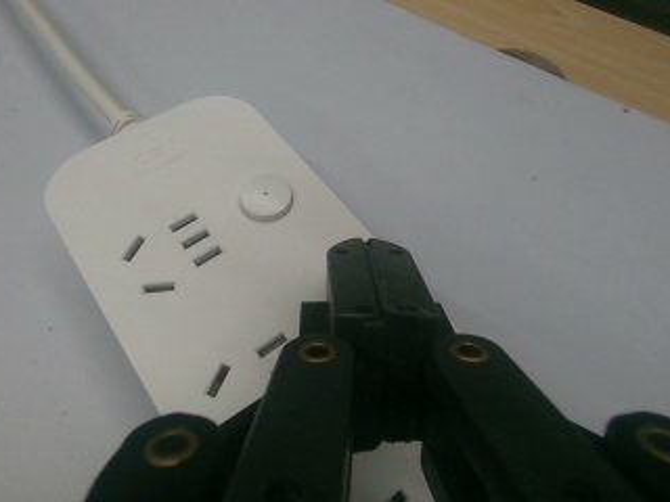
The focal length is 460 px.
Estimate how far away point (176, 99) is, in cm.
18.2
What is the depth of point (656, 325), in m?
0.15
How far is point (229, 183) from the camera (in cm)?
12.7
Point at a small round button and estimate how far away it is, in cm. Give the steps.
Pixel: (266, 193)
Endpoints: (239, 197), (292, 197)
Span in pixels = 292 - 239 = 53 px
Real span ≈ 1.4 cm
Distance from the camera = focal length × real span / span in pixels = 460 × 1.4 / 53 = 12.2 cm
